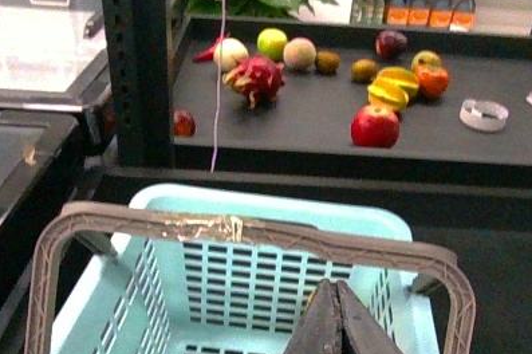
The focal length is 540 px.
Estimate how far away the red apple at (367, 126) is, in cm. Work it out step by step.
Real span ≈ 9.2 cm
Edges: (351, 126), (398, 126)
Apparent span = 398 - 351 = 47 px
Distance from the camera = focal length * real span / apparent span = 540 * 9.2 / 47 = 105.7 cm
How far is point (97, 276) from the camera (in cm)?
44.4
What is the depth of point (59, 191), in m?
0.723
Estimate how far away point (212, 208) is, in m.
0.554
